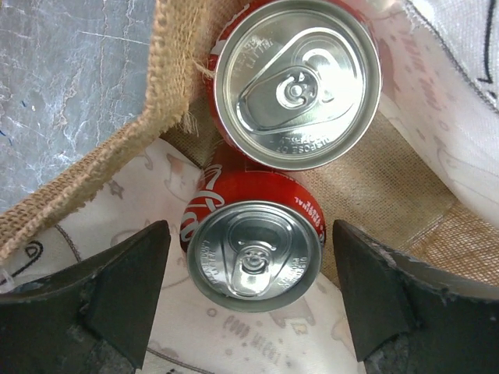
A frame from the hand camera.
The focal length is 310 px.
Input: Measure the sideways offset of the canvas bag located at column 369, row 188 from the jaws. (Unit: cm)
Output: right by 8.8 cm
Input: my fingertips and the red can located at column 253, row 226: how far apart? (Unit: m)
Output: 0.038 m
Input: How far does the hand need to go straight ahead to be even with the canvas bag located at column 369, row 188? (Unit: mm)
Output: 61 mm
